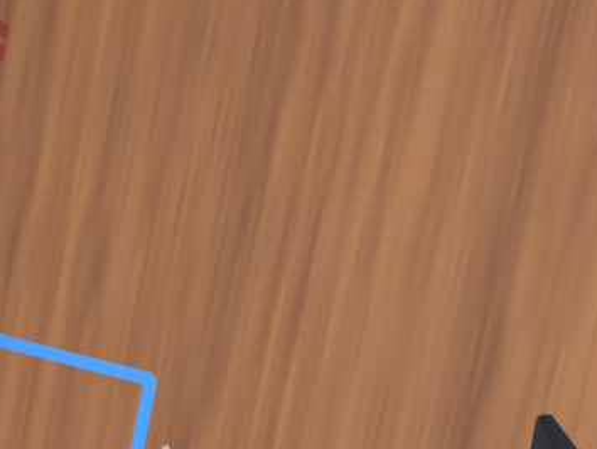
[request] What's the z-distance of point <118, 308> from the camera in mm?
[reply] 136 millimeters
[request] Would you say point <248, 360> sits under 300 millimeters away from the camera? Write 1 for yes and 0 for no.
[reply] 1
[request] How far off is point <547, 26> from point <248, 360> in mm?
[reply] 83 millimeters
